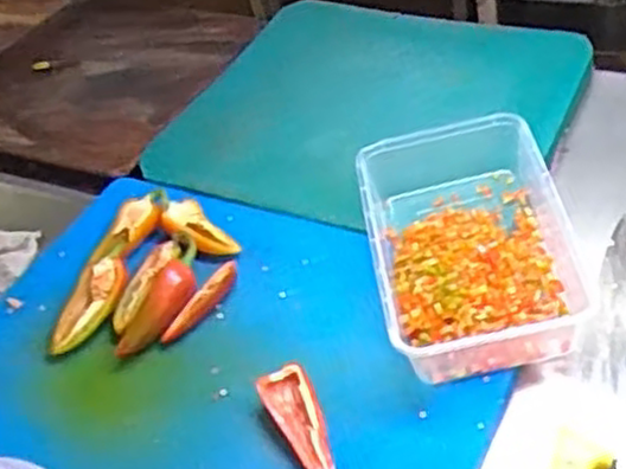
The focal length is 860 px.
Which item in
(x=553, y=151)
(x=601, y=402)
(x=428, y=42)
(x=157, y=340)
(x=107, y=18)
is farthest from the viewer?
(x=107, y=18)

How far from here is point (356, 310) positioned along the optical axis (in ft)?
2.320

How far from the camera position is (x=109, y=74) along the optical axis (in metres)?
1.053

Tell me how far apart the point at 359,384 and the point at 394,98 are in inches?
12.47

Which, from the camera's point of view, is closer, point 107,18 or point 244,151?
point 244,151

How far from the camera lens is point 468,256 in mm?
688

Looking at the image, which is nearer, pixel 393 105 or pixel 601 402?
pixel 601 402

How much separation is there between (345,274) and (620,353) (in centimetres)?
23.3

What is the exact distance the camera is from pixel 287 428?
627mm

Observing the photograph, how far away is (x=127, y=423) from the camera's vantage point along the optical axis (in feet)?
2.242

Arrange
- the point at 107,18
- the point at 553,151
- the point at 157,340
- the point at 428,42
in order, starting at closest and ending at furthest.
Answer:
the point at 157,340, the point at 553,151, the point at 428,42, the point at 107,18

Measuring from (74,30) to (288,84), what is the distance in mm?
348

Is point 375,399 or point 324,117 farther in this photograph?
point 324,117

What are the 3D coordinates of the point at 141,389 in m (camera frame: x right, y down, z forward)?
(-0.129, 0.117, 0.700)

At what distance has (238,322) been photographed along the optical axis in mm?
721

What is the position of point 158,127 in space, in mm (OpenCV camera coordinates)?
(-166, -118, 958)

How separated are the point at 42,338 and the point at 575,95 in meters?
0.541

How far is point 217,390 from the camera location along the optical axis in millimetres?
682

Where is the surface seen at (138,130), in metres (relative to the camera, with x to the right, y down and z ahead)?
(-0.189, -0.115, 0.970)

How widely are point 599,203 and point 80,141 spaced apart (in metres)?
0.559

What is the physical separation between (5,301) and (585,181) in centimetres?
52.6

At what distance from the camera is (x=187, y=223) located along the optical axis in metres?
0.785

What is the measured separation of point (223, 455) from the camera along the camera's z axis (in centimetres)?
64.5
